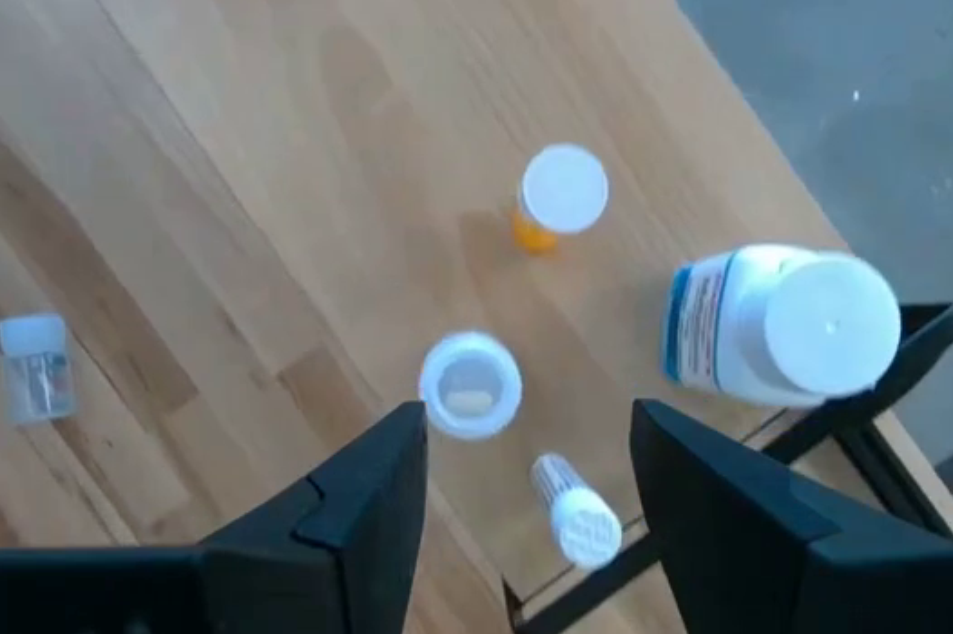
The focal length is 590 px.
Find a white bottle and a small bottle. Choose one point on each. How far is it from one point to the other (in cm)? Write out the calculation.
White bottle: at (783, 319), depth ≈ 15.6 cm
Small bottle: at (33, 337), depth ≈ 34.9 cm
Gap across the image ≈ 35.1 cm
Depth gap = 34.9 - 15.6 = 19.3 cm
Total distance = √(gap across the image² + depth gap²) = √(35.1² + 19.3²) = 40.1 cm
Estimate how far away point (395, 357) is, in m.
0.237
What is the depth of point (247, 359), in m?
0.378
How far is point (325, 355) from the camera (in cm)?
38.1
